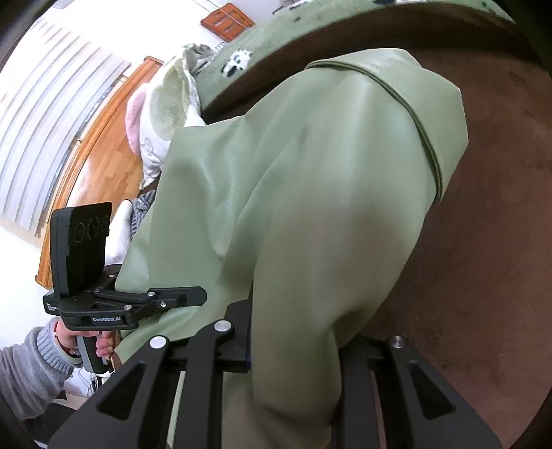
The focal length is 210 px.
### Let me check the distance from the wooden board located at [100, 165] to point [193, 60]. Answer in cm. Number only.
72.3

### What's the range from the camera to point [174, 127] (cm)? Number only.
50.5

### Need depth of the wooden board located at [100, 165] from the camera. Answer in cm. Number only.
78.3

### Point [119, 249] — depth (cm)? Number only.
52.6

